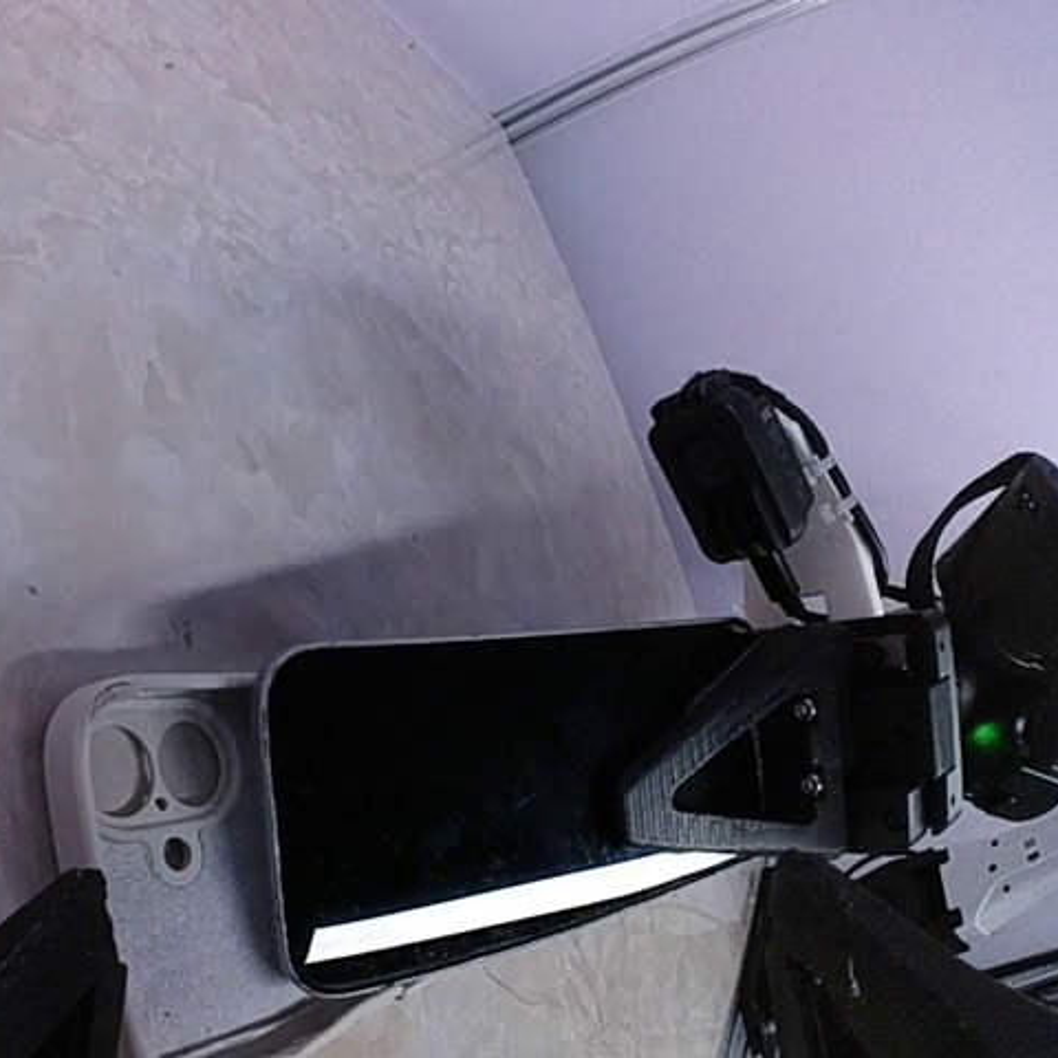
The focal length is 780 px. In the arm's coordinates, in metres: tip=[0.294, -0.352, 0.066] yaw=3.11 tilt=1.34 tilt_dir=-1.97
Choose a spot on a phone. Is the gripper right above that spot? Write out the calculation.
Phone: at (446, 772)
Spot straight below the gripper: (162, 936)
Error right in the picture ≈ 0.036 m
Error up in the picture ≈ 0.037 m
Picture right, in the arm's axes = (cos(yaw), sin(yaw)) = (cos(3.11), sin(3.11)) = (-1.000, 0.032)
Picture up, in the arm's axes = (-sin(yaw), cos(yaw)) = (-0.032, -1.000)
Move = error right * picture right + error up * picture up = 0.036 * (-1.000, 0.032) + 0.037 * (-0.032, -1.000) = (-0.037, -0.036) m
New position = tip + move = (0.294, -0.352) + (-0.037, -0.036) = (0.257, -0.388) m
Length of the move = sqrt((-0.037)^2 + (-0.036)^2) = 0.052 m
Lined up (within 0.02 m)? 0.052 >= 0.02, so no
